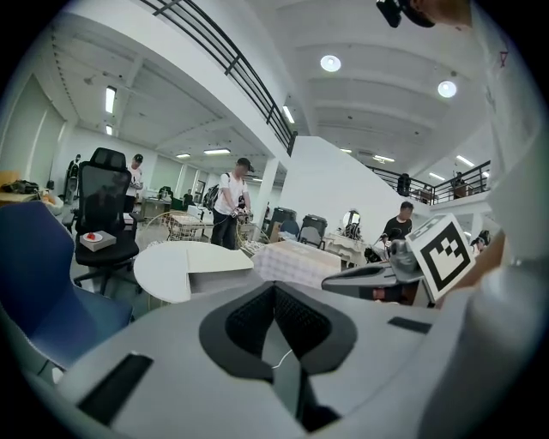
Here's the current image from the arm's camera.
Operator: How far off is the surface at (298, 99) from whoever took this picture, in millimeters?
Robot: About 3502 millimeters.
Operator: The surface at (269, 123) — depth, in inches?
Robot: Estimated at 110.3 inches.
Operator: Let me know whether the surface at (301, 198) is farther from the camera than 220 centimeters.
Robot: Yes
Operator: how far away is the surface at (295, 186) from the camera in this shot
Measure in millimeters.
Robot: I'd estimate 3879 millimeters.
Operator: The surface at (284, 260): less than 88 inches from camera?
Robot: Yes
